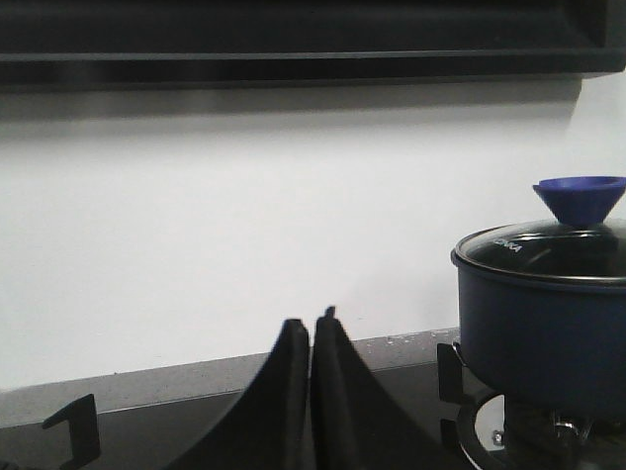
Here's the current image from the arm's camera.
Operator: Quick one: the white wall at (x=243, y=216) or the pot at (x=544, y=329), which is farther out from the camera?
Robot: I'd go with the white wall.
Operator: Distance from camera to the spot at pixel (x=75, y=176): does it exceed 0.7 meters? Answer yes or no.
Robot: no
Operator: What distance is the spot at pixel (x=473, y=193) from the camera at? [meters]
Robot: It's roughly 0.610 meters from the lens.
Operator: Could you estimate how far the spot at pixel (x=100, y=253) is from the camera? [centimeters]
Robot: 53.5 centimeters, roughly.
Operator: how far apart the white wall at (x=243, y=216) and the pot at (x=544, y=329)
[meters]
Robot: Just about 0.353 meters.
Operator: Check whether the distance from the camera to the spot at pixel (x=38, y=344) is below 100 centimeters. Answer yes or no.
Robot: yes
